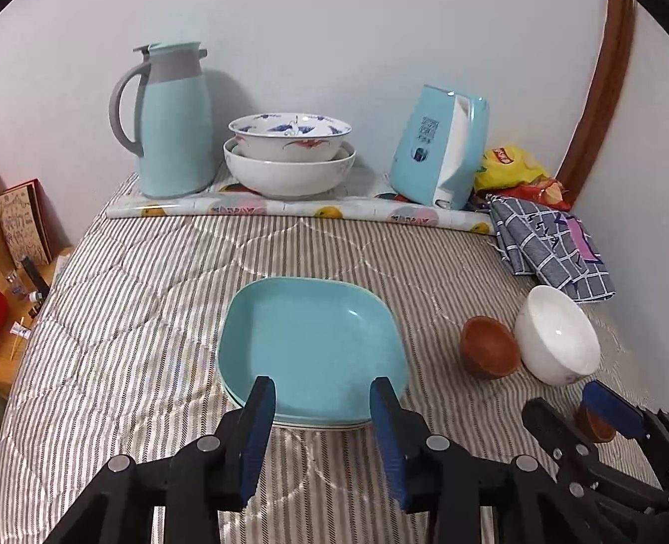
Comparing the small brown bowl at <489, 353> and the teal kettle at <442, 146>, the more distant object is the teal kettle.
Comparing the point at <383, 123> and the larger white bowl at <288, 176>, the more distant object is the point at <383, 123>.
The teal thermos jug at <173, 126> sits 349 millimeters from the camera.
